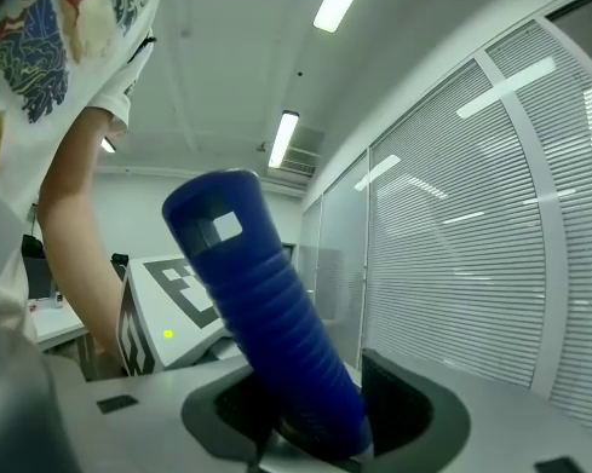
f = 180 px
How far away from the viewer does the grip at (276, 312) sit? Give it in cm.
6.0 centimeters
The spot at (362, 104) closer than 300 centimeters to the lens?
yes
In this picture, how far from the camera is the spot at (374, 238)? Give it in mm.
1442 millimeters
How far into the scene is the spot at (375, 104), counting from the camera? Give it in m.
1.631 meters
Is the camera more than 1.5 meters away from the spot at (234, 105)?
yes
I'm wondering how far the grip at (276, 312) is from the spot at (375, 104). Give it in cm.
229.0 centimeters
